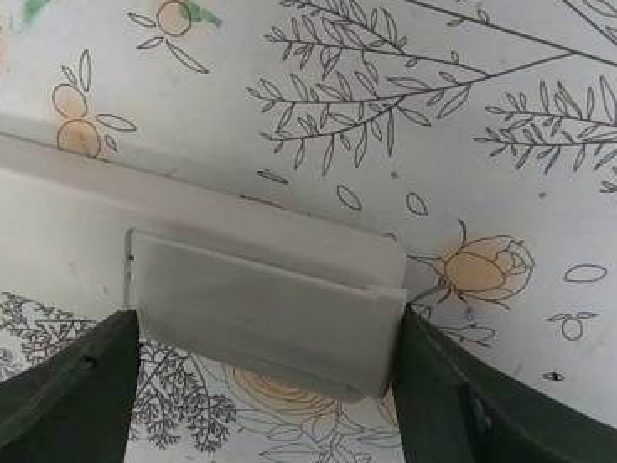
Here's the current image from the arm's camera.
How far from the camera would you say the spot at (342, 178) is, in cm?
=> Approx. 15.3 cm
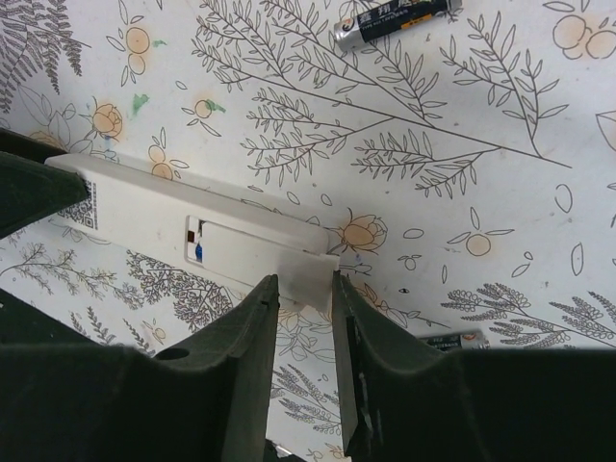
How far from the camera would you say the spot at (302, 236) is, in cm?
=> Approx. 15.4 cm
